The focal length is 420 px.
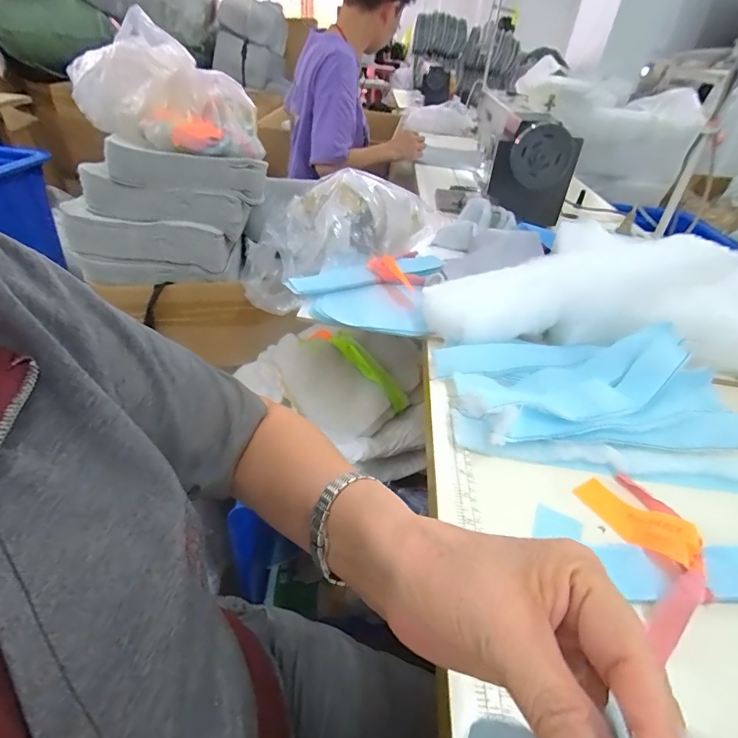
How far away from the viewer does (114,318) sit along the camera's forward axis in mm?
225

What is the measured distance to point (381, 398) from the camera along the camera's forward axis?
705 mm

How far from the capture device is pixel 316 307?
0.574m

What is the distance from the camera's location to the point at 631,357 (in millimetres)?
500

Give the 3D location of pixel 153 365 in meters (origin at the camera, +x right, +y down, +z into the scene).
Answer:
(-0.123, -0.002, 0.237)

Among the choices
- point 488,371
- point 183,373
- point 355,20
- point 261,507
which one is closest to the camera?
point 183,373

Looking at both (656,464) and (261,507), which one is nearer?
(261,507)

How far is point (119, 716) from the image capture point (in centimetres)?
16.3

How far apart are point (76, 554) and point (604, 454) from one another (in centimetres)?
43.7

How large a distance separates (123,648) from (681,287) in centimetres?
63.6

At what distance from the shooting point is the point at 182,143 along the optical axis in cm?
71.5

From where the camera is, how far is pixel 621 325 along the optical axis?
52.6cm

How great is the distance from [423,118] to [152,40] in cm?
173.4

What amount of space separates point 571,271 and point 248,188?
1.842ft

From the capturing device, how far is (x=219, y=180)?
0.723 metres

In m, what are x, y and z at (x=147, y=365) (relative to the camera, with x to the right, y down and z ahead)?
(-0.125, -0.002, 0.234)

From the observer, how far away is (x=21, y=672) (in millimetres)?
147

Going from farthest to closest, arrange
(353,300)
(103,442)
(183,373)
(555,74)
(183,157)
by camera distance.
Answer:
1. (555,74)
2. (183,157)
3. (353,300)
4. (183,373)
5. (103,442)

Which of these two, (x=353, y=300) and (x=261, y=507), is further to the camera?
(x=353, y=300)

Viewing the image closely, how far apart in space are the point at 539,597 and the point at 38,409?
220 mm

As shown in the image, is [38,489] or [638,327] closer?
[38,489]

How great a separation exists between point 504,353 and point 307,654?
1.273 ft

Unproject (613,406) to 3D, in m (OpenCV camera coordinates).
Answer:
(0.267, 0.041, 0.452)
